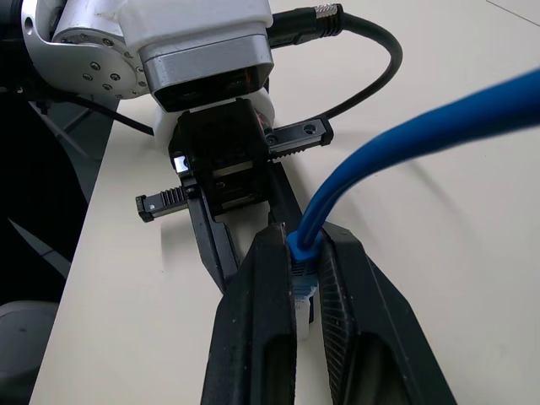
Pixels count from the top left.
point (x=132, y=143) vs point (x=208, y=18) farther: point (x=132, y=143)
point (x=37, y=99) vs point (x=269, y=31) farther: point (x=37, y=99)
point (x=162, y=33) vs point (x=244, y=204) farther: point (x=244, y=204)
